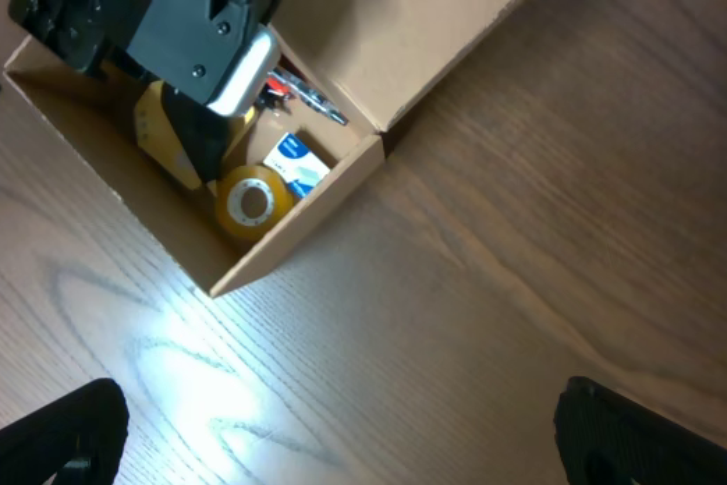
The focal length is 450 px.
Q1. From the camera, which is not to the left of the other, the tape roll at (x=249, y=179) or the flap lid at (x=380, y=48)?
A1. The flap lid

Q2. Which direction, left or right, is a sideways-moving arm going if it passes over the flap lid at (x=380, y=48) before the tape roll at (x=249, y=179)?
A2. Left

